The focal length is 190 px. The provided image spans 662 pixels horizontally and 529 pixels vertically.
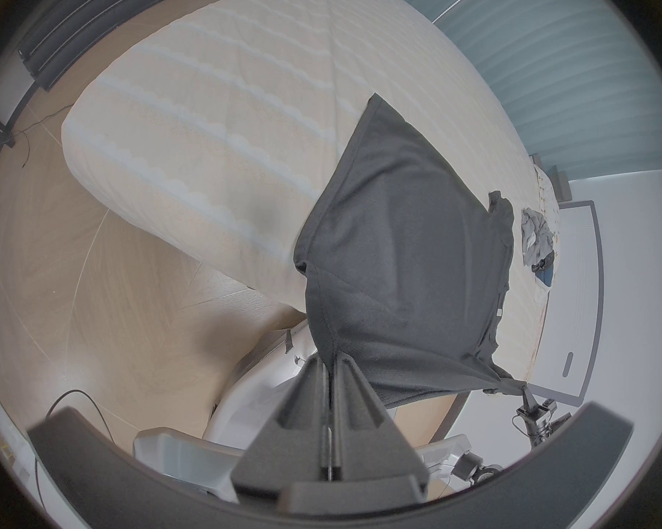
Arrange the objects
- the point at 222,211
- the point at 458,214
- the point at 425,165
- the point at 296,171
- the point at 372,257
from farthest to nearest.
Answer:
the point at 458,214 > the point at 425,165 > the point at 372,257 > the point at 296,171 > the point at 222,211

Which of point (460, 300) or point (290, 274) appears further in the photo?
point (460, 300)

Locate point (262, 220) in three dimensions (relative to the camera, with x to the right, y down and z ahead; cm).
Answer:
(-7.2, -4.6, 18.7)

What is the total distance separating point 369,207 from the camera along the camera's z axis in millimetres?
232

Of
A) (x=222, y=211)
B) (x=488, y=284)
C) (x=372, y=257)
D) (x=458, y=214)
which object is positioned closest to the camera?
(x=222, y=211)

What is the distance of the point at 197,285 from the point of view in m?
0.508

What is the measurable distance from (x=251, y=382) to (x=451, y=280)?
1.548 feet

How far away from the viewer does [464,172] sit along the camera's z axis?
0.344 metres

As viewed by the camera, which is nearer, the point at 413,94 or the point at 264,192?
the point at 264,192

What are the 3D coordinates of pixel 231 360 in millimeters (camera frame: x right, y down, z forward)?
(-328, 320, 542)

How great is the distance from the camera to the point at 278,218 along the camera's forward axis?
7.61 inches

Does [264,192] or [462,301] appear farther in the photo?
[462,301]

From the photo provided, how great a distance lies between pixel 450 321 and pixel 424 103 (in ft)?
1.462

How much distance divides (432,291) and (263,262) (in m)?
0.259

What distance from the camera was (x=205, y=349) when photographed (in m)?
0.509

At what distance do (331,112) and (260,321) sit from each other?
0.594 m

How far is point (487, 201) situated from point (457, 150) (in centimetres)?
16.7

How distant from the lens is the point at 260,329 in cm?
58.7

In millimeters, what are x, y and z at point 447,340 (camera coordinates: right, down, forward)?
(218, 143, 307)

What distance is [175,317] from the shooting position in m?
0.478

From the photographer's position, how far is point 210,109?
0.151 metres

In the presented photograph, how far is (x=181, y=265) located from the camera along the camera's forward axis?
1.597 feet

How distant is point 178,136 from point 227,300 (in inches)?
19.82
